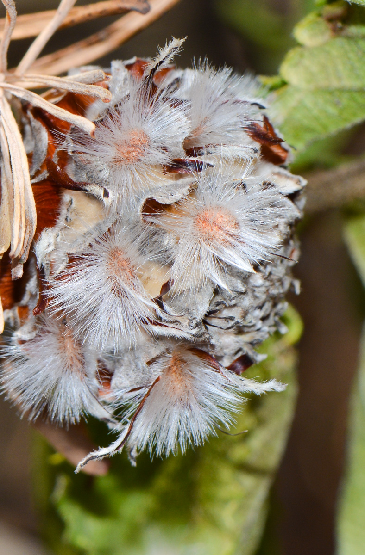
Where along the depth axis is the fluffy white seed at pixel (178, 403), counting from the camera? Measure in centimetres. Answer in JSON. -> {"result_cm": 7.3}
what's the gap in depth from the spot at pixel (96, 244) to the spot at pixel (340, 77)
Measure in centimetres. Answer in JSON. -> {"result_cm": 2.1}
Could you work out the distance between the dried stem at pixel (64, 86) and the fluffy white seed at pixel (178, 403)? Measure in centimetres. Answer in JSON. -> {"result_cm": 3.5}
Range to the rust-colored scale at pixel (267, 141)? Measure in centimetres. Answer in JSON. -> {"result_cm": 7.4}
